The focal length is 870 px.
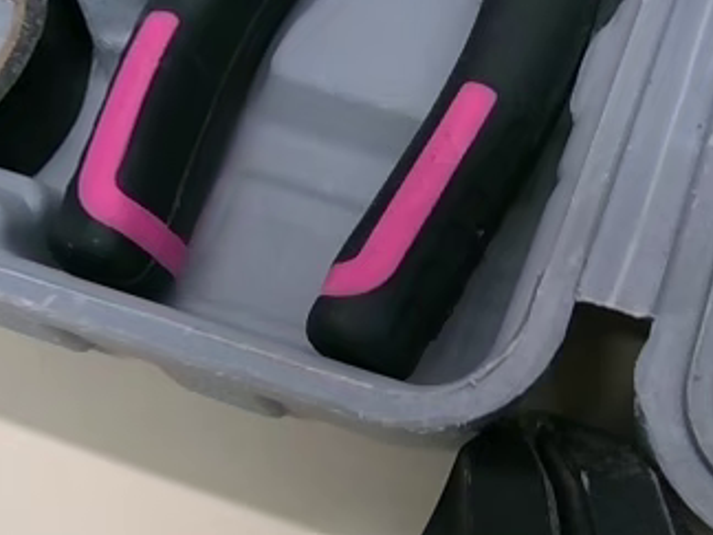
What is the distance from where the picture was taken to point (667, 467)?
74mm

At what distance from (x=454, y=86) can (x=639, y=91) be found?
2.1cm

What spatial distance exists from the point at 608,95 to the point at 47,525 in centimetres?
8.4

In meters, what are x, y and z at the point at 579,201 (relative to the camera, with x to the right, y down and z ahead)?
(0.023, -0.007, 0.089)

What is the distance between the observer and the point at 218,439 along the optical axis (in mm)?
110

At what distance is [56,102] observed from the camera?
0.392ft

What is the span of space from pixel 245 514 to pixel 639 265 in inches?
2.19

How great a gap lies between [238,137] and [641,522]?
0.075 meters

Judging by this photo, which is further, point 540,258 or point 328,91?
point 328,91

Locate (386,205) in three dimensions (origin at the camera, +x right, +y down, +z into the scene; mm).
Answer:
(3, -6, 95)

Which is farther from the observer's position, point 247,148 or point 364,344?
point 247,148

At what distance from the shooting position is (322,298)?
0.305 ft

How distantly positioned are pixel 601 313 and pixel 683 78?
29 millimetres

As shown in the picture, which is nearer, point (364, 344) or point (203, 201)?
point (364, 344)

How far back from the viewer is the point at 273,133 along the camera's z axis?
0.393 feet

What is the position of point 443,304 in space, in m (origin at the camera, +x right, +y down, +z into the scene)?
(0.009, 0.004, 0.093)

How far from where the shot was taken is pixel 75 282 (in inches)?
3.74

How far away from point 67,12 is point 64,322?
4.9cm

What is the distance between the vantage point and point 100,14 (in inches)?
4.86

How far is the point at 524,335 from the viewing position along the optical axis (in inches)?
3.28

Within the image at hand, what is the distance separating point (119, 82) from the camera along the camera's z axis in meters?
0.110
